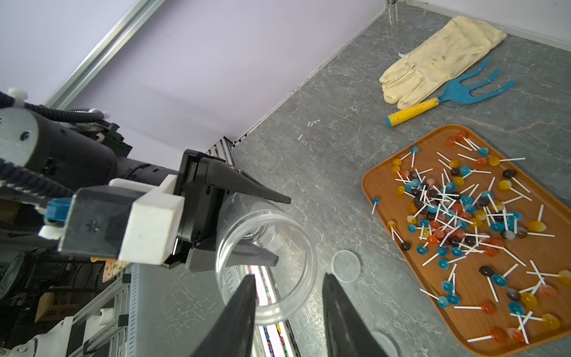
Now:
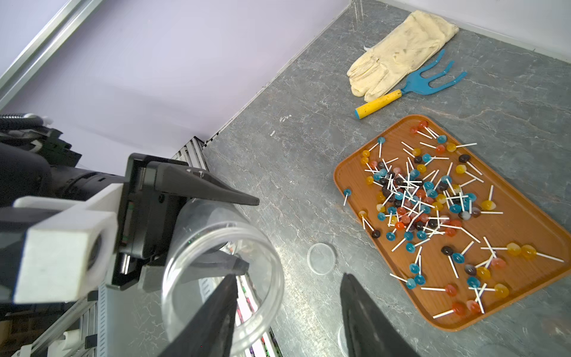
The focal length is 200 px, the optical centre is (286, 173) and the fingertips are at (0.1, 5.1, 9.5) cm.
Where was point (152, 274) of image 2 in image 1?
[196, 257]
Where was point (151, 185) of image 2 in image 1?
[202, 178]
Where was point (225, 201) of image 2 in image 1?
[263, 197]
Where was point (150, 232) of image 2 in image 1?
[197, 219]
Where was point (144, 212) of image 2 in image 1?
[194, 201]
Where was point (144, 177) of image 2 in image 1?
[196, 171]
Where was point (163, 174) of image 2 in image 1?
[213, 169]
